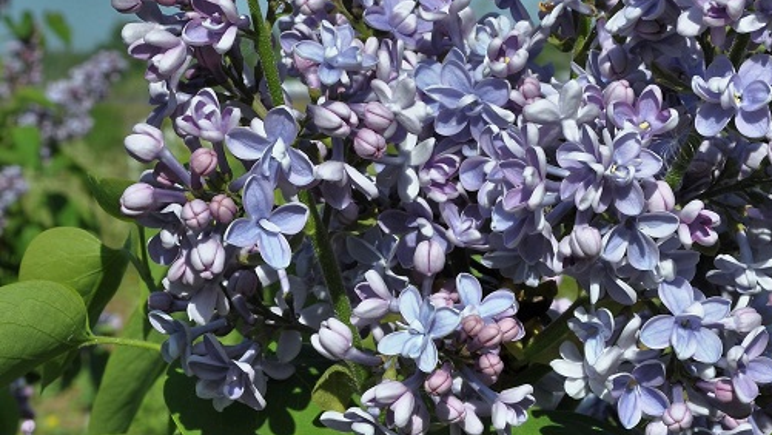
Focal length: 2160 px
So how far away from us is the pale lavender floret located at [461, 96] in this picture?
Answer: Depth: 62.4cm.
From where this photo was taken, how far away is pixel [720, 344]?
Answer: 62.6cm, roughly.
Pixel [486, 111] — depth?
Answer: 62.7cm or so.
